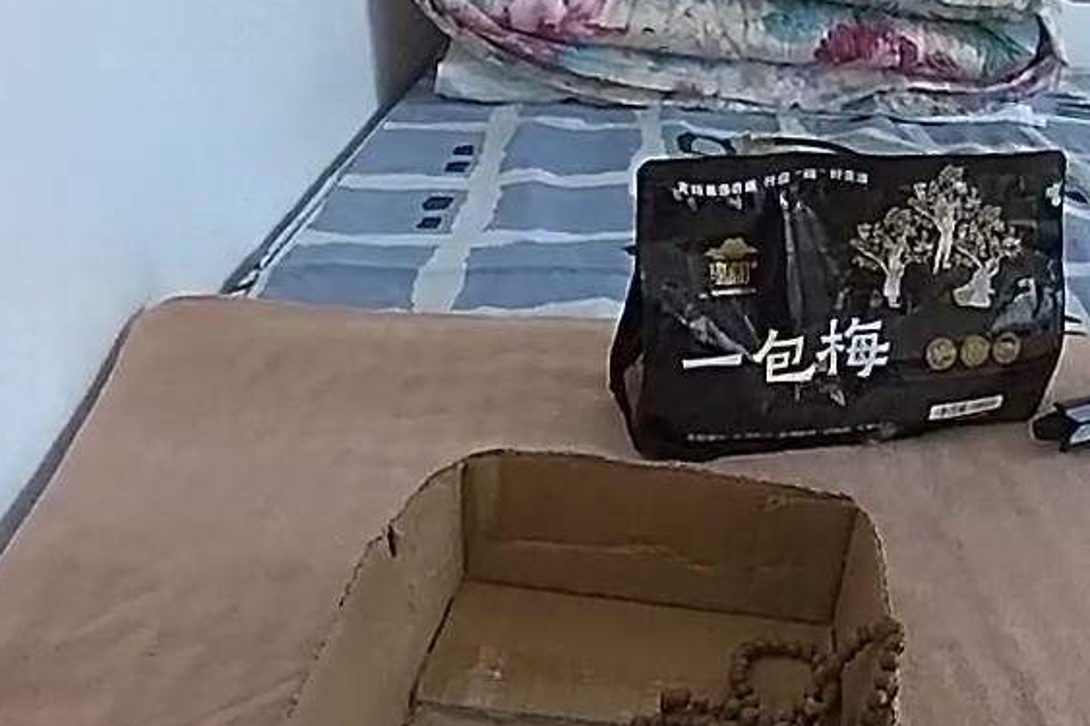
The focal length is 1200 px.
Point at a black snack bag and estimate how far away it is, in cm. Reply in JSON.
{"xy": [814, 291], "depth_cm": 58.2}
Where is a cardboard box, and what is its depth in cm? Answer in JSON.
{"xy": [533, 597], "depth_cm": 48.7}
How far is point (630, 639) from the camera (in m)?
0.466
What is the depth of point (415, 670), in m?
0.435
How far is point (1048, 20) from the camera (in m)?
1.208
